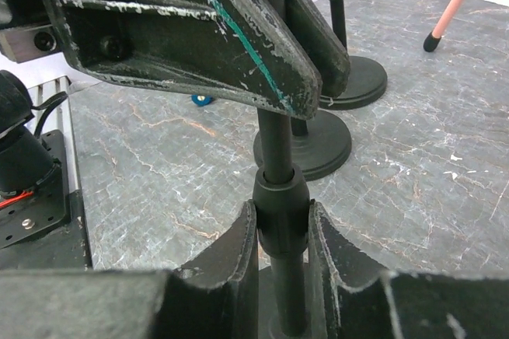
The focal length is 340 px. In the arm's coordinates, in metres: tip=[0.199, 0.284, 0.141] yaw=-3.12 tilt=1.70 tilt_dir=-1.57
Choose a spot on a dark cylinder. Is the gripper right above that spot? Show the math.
Dark cylinder: pixel (15, 163)
Going straight down, the gripper lands at: (286, 208)
Offset right in the picture ~ -0.306 m
Offset up in the picture ~ 0.169 m
Picture right, in the arm's axes = (cos(yaw), sin(yaw)) = (cos(-3.12), sin(-3.12)) = (-1.000, -0.022)
Picture up, in the arm's axes = (-sin(yaw), cos(yaw)) = (0.022, -1.000)
Move = offset right * picture right + offset up * picture up = -0.306 * (-1.000, -0.022) + 0.169 * (0.022, -1.000) = (0.310, -0.162) m
New position = tip + move = (0.199, 0.284) + (0.310, -0.162) = (0.509, 0.122) m
Length of the move = sqrt(0.310**2 + (-0.162)**2) = 0.350 m
Lined up (within 0.02 m)? 0.350 >= 0.02, so no
